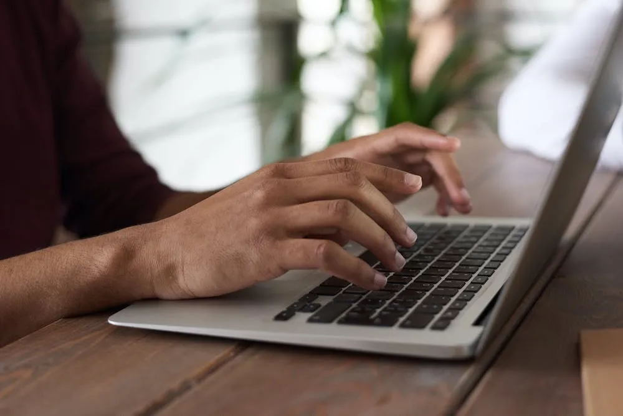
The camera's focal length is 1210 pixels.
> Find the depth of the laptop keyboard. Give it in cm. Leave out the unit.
91.5
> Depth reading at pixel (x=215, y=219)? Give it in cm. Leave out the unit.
91.6
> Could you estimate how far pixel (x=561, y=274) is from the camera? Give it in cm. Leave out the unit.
98.2
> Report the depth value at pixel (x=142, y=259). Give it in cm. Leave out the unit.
92.1
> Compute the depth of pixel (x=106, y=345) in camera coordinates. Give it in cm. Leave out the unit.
85.5
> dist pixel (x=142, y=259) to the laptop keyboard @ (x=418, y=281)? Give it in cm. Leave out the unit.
21.0
